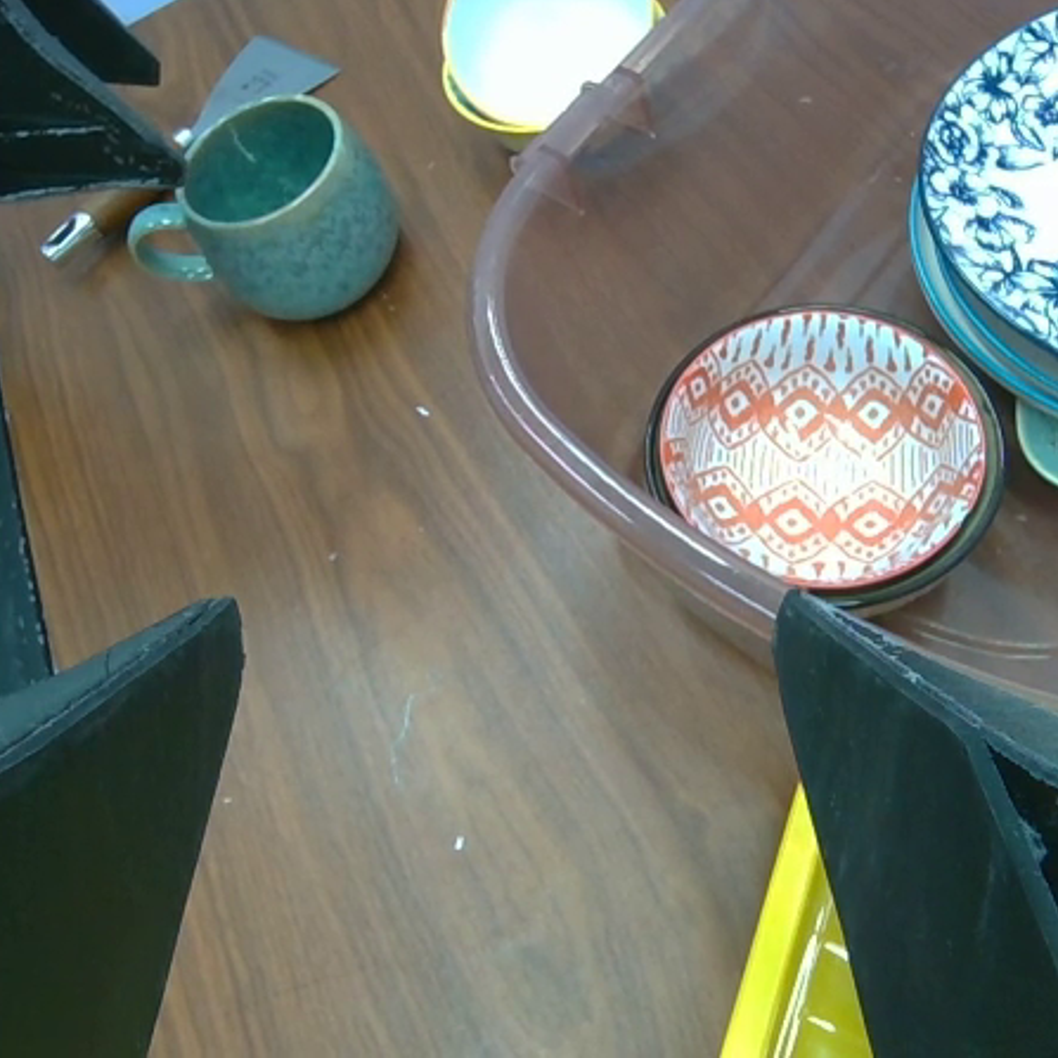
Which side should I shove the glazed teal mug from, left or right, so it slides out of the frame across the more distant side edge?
left
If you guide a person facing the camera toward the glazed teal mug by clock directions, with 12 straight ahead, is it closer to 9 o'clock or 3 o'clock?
3 o'clock
